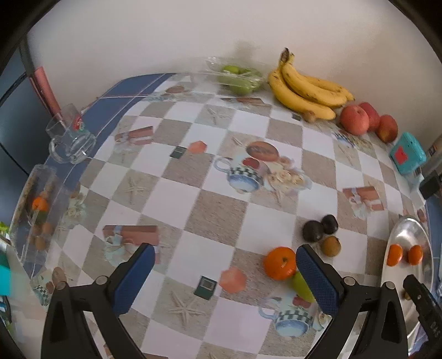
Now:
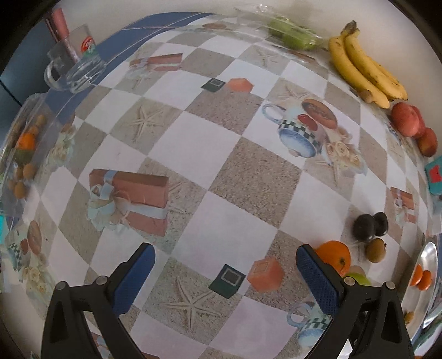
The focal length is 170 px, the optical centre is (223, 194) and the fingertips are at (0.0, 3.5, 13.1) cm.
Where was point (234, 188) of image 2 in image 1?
[200, 226]
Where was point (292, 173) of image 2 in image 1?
[240, 206]
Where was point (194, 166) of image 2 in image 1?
[172, 215]
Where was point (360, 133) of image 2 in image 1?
[302, 154]
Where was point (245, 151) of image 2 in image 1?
[204, 199]
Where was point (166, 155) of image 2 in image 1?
[152, 210]
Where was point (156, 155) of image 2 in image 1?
[146, 212]
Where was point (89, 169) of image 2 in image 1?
[102, 225]
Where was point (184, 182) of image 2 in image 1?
[167, 227]
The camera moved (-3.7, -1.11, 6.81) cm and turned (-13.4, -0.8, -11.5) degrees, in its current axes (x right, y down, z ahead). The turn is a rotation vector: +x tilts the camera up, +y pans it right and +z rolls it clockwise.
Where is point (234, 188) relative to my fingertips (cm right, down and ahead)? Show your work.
Match in image 1: (200, 226)
Lens distortion: small
Corrected for the turn = (200, 226) rotated by (13.4, 0.8, 11.5) degrees = (201, 181)
Disparity in x = 201 - 234 = -33 px
Pixels from centre = 201 - 223 = -22 px
Depth = (focal length · move right - pixels from centre · move ahead) / disparity = (170 · (-3.7) - (-22) · 6.81) / (-33) = (-629 - (-149.82)) / (-33) = -479.18 / (-33) = 14.5 cm
Right of the camera = (x - centre x) · depth / focal length = (234 - 223) · 14.5 / 170 = 0.9 cm
Down from the camera = (y - centre y) · depth / focal length = (188 - 194) · 14.5 / 170 = -0.5 cm
Offset = (right, down, depth) - fingertips = (0.9, -0.5, 14.5) - (0.0, 3.5, 13.1) = (0.9, -4.0, 1.4) cm
Is that point where the fingertips would close? no
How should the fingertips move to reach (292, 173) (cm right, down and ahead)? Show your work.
Match in image 1: (240, 206)
Lens distortion: too large to triangulate
Depth ≈ 14.6 cm
Right of the camera ≈ 6.2 cm
Down from the camera ≈ -1.9 cm
Offset = (right, down, depth) - fingertips = (6.2, -1.9, 14.6) - (0.0, 3.5, 13.1) = (6.2, -5.4, 1.5) cm
Is that point where the fingertips would close? no
